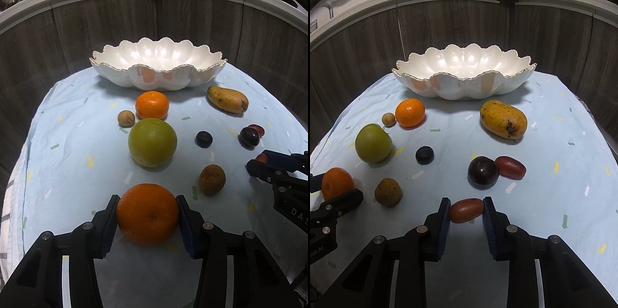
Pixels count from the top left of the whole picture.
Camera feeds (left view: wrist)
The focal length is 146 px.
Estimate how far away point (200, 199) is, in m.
0.129
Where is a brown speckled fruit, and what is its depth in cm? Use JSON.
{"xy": [212, 179], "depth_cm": 11.9}
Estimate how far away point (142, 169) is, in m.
0.151
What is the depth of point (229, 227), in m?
0.109
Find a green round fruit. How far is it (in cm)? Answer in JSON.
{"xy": [152, 142], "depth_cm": 12.2}
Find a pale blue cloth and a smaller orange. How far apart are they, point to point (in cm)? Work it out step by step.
Pale blue cloth: pixel (66, 166), depth ≈ 15.5 cm
Smaller orange: pixel (152, 105), depth ≈ 17.3 cm
Gap across the image ≈ 12.8 cm
Depth gap = 17.3 - 15.5 = 1.8 cm
Straight-line distance = √(gap across the image² + depth gap²) = √(12.8² + 1.8²) = 12.9 cm
